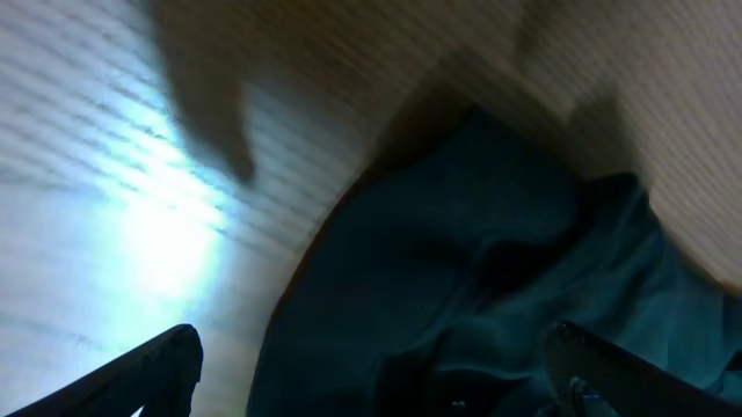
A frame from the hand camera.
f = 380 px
- In this image, is the fabric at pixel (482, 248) less than 6 cm from the tips of the fingers? Answer yes or no.
- No
